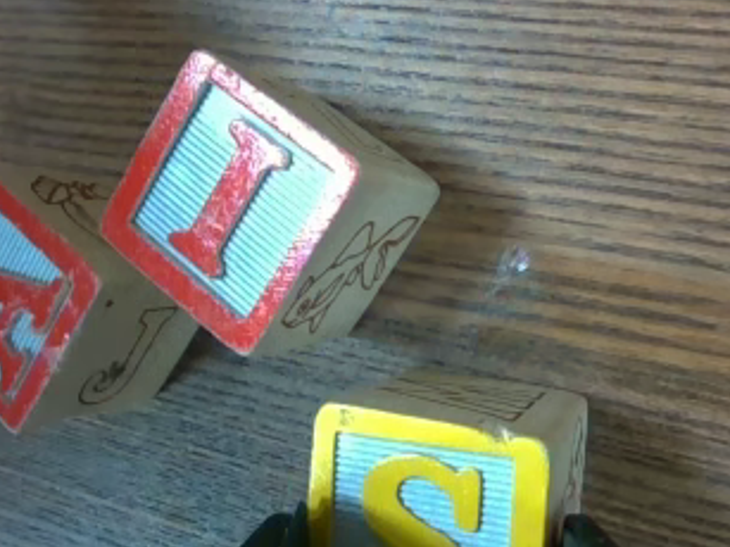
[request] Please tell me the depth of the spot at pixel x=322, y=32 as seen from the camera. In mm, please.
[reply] 128 mm
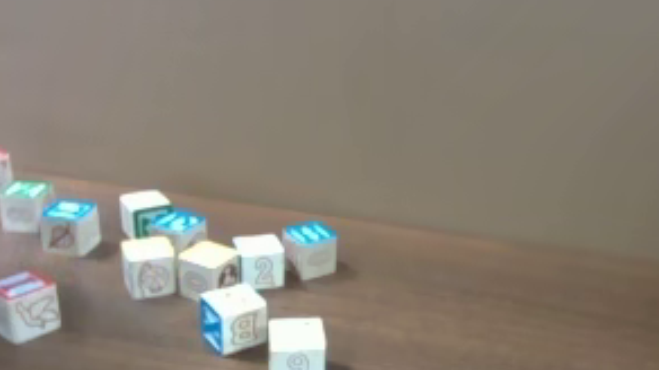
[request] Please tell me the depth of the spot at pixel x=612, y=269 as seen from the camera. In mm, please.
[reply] 571 mm
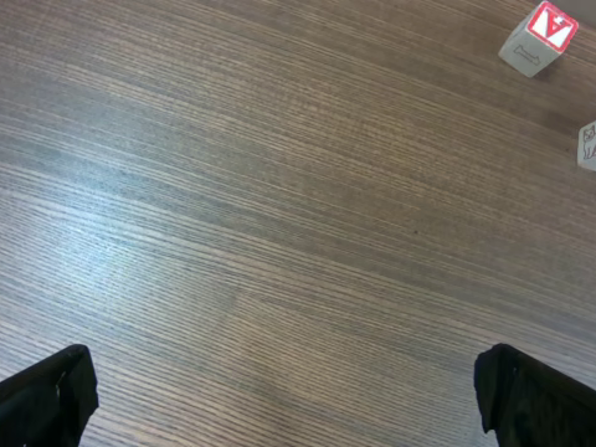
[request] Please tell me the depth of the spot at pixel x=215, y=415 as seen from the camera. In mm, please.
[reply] 222 mm
